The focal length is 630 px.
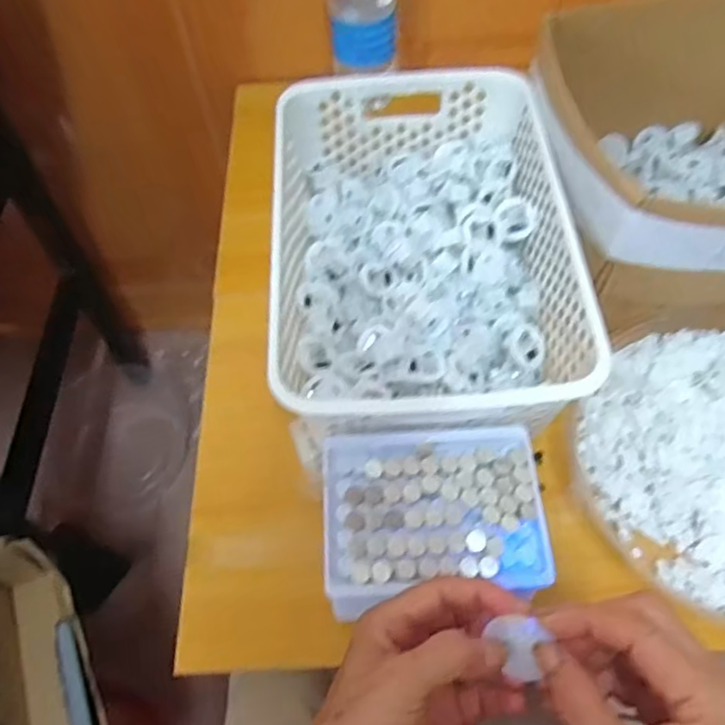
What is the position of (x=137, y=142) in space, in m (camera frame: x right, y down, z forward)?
(-0.340, -0.333, 0.945)

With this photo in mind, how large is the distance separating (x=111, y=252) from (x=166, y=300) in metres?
0.127

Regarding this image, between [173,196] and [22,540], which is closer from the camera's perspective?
[22,540]

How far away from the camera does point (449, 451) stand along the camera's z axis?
0.393 meters

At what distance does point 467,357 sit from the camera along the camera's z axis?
1.435 feet

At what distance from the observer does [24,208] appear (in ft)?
2.492

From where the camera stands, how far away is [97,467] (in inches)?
42.48

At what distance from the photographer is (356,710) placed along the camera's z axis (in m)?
0.258

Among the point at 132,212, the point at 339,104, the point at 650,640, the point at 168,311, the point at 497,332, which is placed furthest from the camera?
the point at 168,311

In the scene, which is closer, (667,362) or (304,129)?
(667,362)

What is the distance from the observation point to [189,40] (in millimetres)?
681

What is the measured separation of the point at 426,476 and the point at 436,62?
0.520m

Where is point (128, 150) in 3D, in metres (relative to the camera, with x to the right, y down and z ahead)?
(-0.357, -0.324, 0.954)

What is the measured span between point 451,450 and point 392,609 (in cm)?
12.2

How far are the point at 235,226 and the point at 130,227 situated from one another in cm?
52.5

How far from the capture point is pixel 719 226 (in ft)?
1.296

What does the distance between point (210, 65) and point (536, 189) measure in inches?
16.67

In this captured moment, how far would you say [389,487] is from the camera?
1.257 feet

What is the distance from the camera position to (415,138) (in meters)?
0.572

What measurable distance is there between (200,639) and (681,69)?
67.6 cm

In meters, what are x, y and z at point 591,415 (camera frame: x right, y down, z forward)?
(0.171, 0.039, 0.466)

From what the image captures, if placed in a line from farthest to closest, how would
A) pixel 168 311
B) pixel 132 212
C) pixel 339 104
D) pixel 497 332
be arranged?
1. pixel 168 311
2. pixel 132 212
3. pixel 339 104
4. pixel 497 332

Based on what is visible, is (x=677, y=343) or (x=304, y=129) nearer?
(x=677, y=343)
